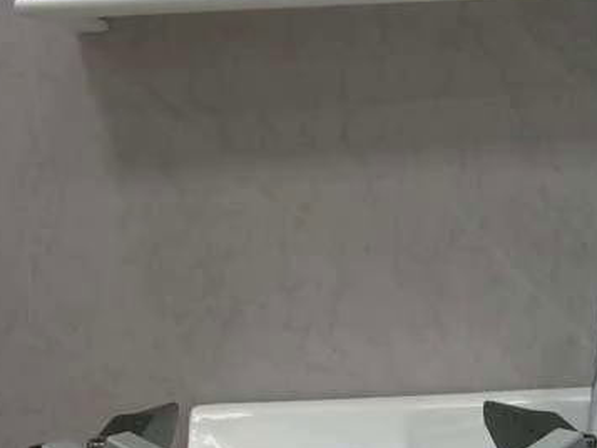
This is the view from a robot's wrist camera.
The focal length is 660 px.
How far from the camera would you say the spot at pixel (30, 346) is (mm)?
~644 millimeters
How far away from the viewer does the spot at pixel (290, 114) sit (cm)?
~59.7 centimeters
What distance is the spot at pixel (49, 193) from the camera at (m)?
~0.614 meters
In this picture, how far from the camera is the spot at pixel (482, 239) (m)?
~0.617 meters
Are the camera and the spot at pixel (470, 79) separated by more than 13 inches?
Yes
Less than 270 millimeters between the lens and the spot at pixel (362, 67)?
No
